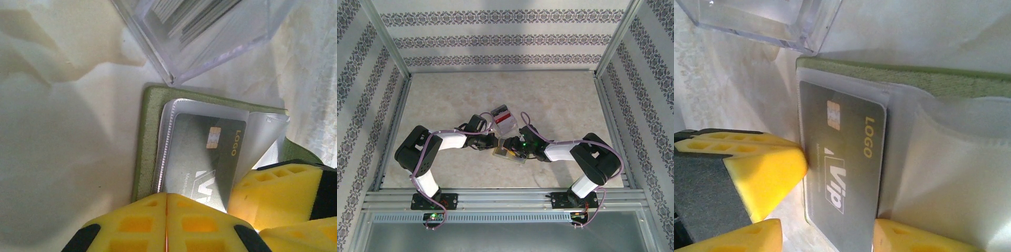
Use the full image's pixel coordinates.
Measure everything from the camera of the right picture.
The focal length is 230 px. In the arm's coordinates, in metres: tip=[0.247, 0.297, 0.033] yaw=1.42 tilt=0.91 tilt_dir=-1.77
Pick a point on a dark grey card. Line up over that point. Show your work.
Dark grey card: pixel (845, 176)
Spot straight below the gripper: (854, 215)
Gap right in the image: about -0.007 m
Gap up in the image: about 0.017 m
Image right, in the arm's axes = (cos(yaw), sin(yaw)) = (cos(1.42), sin(1.42)) = (0.150, 0.989)
Image up, in the arm's axes = (-sin(yaw), cos(yaw)) = (-0.989, 0.150)
Move = gap right * image right + gap up * image up = -0.007 * (0.150, 0.989) + 0.017 * (-0.989, 0.150) = (-0.018, -0.004) m
Target = tip + move = (0.247, 0.297) + (-0.018, -0.004) = (0.229, 0.293) m
Distance to move = sqrt((-0.018)^2 + (-0.004)^2) = 0.018 m
Lined up already (within 0.02 m)? 0.018 < 0.02, so yes
